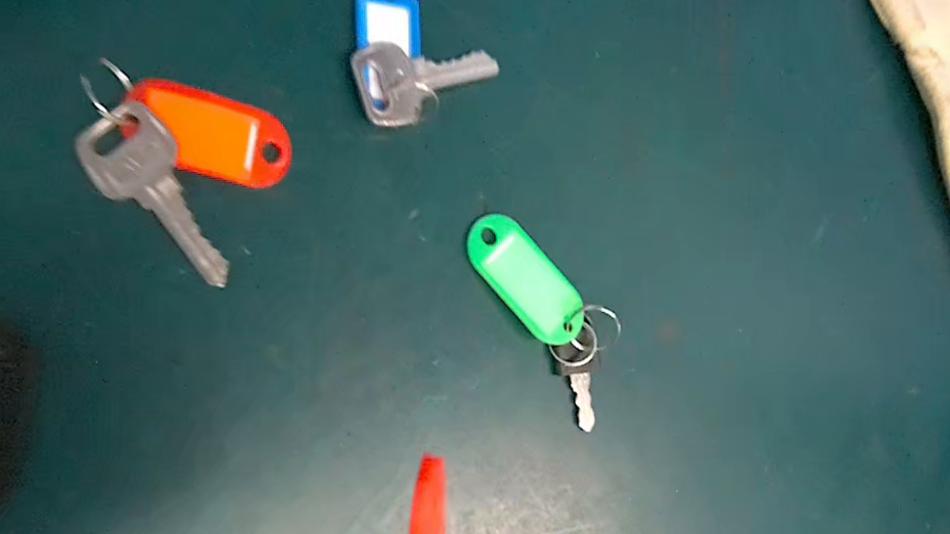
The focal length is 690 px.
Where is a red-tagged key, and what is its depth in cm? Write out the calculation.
Pixel: (230, 136)
Opposite edges: (197, 173), (218, 95)
Span in pixels = sqrt((218 - 197)^2 + (173 - 95)^2) = 81 px
True span ≈ 2.2 cm
Distance = focal length * true span / span in pixels = 690 * 2.2 / 81 = 18.7 cm
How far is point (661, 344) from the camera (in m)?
0.249
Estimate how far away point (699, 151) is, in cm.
26.2
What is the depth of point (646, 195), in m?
0.252
